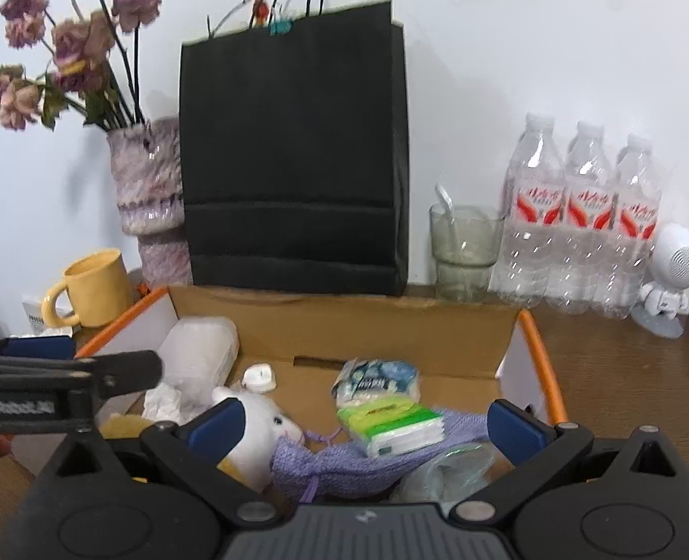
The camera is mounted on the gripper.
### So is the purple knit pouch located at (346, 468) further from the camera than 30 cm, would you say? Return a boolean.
false

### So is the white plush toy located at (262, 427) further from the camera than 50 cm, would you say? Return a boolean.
false

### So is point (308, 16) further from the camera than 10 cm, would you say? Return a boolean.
true

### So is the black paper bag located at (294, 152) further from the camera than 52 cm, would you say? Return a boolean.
false

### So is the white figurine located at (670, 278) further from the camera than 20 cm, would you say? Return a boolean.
true

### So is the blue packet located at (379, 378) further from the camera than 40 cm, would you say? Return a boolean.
false

